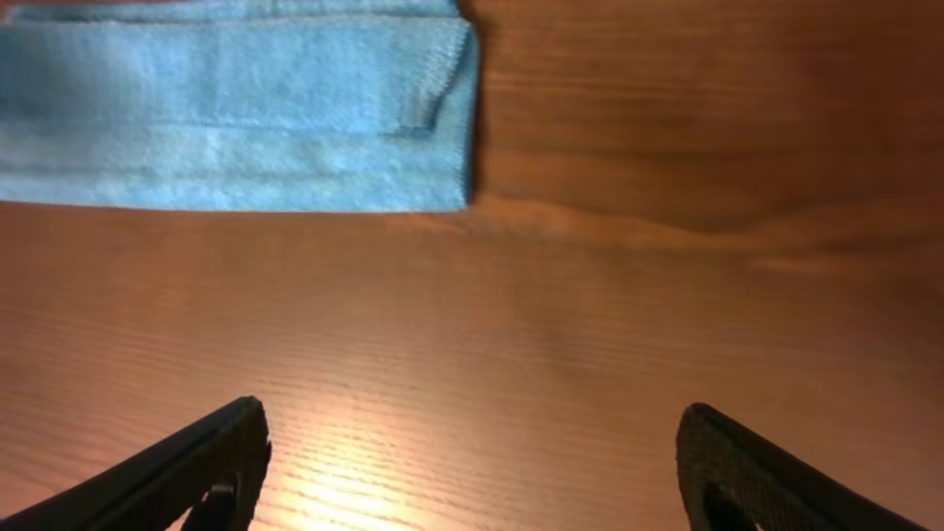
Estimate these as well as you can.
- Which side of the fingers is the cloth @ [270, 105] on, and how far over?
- Left by 107 mm
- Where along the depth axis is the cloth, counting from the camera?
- About 255 mm
